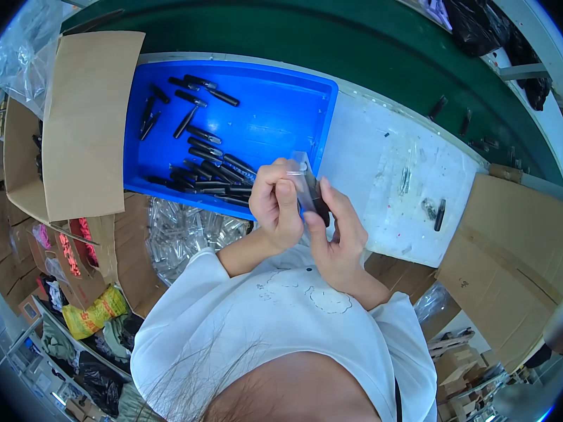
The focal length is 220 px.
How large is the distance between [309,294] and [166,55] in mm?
731

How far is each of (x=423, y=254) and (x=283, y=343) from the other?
643mm

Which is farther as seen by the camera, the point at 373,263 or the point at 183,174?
the point at 373,263

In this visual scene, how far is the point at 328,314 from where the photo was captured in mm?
245

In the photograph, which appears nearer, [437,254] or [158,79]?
[158,79]

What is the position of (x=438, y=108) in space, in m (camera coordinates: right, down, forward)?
(0.473, -0.313, 0.469)

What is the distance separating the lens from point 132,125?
1.697 feet

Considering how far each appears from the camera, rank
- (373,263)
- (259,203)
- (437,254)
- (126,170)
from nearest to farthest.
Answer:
1. (259,203)
2. (126,170)
3. (437,254)
4. (373,263)

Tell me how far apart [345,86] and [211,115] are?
1.180ft

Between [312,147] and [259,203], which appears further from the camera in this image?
[312,147]

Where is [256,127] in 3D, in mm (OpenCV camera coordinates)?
(-62, -211, 515)

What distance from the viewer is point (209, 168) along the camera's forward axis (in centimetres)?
54.6

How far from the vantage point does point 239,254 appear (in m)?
0.308

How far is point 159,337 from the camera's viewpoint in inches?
6.90

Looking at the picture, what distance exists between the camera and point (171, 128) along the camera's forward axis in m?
0.515

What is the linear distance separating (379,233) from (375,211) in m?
0.072

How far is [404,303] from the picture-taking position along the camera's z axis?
0.292 m

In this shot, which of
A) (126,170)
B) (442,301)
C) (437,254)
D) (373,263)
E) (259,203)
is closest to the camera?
(259,203)

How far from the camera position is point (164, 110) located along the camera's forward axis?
0.501 meters

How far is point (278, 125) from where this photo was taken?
0.514 metres

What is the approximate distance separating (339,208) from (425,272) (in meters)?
1.033

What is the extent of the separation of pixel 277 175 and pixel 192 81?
19.32 inches

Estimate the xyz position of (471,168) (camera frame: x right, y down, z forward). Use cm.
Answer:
(65.7, -15.0, 51.8)
